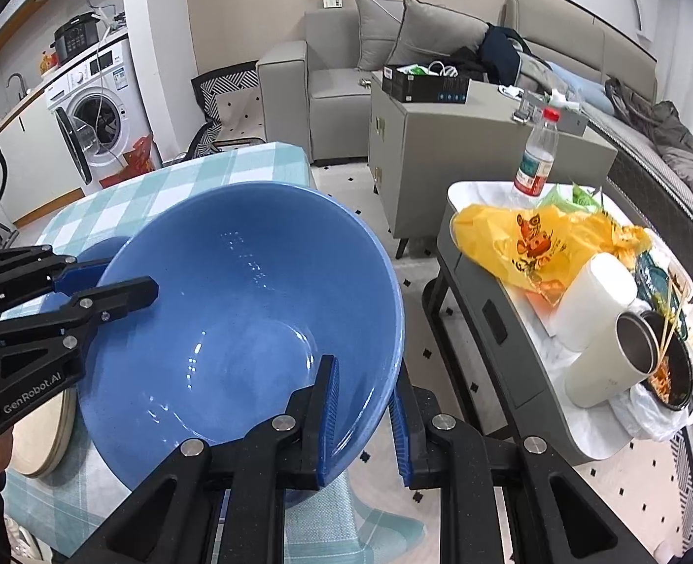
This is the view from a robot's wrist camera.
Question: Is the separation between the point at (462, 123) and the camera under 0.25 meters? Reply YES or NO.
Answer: NO

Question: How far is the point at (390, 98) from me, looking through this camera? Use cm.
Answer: Roughly 66.0 centimeters

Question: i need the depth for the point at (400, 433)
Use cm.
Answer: Roughly 7.7 centimeters

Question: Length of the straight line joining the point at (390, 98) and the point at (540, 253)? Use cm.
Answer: Roughly 51.9 centimeters

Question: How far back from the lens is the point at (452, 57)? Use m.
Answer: Roughly 1.045 meters

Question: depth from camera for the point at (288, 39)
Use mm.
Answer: Roughly 1349 millimeters

